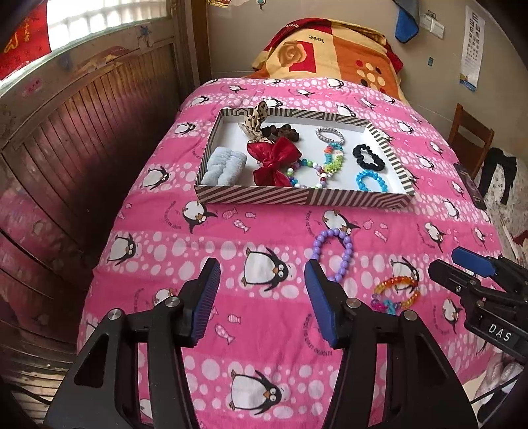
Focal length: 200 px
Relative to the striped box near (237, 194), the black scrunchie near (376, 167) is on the right in the image.
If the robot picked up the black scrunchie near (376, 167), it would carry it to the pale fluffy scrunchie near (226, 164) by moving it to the left in the frame.
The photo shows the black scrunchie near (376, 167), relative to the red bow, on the right.
